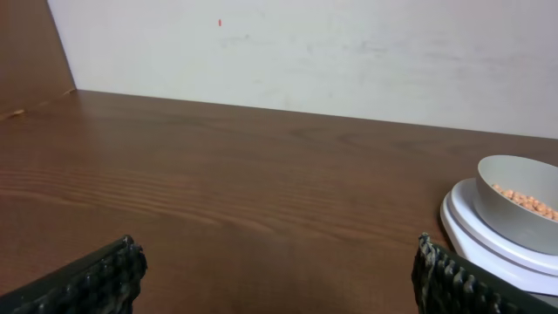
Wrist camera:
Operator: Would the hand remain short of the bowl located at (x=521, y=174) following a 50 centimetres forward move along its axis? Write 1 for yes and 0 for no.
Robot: 0
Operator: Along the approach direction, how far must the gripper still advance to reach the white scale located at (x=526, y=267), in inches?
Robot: It's 4.8 inches.
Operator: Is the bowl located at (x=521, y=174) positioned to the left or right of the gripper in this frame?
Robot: Going by the photo, right.
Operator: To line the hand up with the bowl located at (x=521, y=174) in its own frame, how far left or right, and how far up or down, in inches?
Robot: Go 11.1 inches to the right and 3.6 inches down.
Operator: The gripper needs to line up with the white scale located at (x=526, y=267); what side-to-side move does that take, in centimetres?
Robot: Probably 23.1 centimetres to the right.
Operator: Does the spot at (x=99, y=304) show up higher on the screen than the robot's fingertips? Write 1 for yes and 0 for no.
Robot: 0.
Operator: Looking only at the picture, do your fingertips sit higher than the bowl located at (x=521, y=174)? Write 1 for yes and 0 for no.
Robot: 0.
